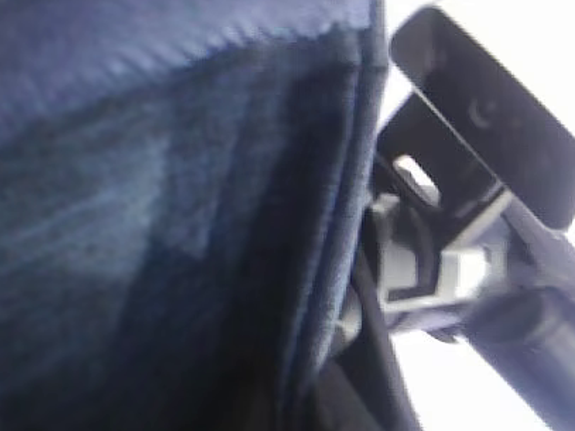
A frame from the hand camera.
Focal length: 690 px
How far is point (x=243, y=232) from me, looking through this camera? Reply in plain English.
From the lens, point (x=243, y=232) is about 4.4 inches away.
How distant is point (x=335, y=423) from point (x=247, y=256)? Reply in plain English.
In the real scene, point (x=247, y=256) and point (x=335, y=423) are separated by 1.2 inches, point to point.
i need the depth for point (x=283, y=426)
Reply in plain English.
From where the picture was taken, point (x=283, y=426) is about 3.9 inches away.
